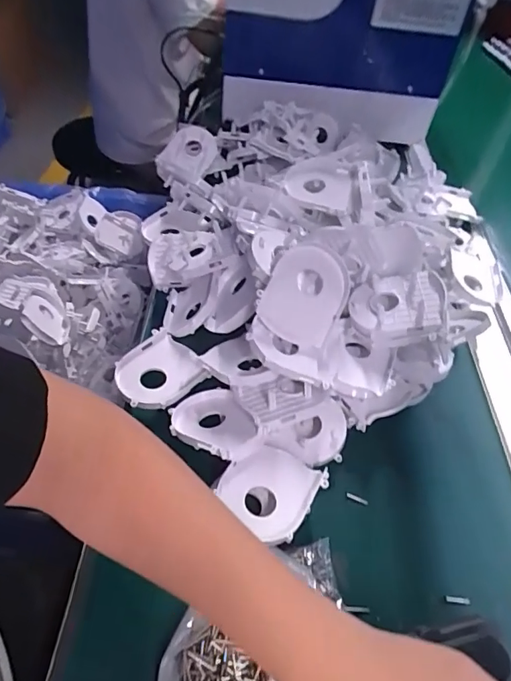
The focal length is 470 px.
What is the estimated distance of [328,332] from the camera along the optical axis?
39.3 centimetres

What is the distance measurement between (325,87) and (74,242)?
17.83 inches

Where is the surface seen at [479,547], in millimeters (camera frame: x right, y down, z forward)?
(175, 163, 370)

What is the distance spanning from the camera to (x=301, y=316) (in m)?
0.39

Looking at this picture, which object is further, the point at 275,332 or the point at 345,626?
the point at 275,332

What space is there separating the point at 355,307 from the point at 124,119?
0.85m

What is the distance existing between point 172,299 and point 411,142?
484mm

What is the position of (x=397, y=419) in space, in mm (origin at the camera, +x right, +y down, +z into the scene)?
(121, 68, 404)

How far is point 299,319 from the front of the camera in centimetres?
39.1

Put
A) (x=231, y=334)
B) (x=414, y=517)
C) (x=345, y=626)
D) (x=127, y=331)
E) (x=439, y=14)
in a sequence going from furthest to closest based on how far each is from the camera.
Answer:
1. (x=127, y=331)
2. (x=439, y=14)
3. (x=231, y=334)
4. (x=414, y=517)
5. (x=345, y=626)

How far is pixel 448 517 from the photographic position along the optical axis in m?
0.38

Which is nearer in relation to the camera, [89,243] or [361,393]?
[361,393]

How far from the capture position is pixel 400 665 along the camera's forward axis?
22.4 cm

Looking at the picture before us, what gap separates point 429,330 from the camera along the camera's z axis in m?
0.39

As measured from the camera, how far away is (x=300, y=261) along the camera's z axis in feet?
1.28

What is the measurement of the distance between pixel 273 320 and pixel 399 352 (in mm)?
126

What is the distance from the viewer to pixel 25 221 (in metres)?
0.78

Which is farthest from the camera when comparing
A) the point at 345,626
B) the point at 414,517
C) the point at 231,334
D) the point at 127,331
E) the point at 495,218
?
the point at 495,218

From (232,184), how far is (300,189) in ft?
0.24

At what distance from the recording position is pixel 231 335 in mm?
440

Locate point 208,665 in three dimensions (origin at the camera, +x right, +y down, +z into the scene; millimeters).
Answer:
(-30, 207, 301)

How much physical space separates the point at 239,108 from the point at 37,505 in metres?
0.67

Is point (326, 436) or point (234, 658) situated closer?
point (234, 658)
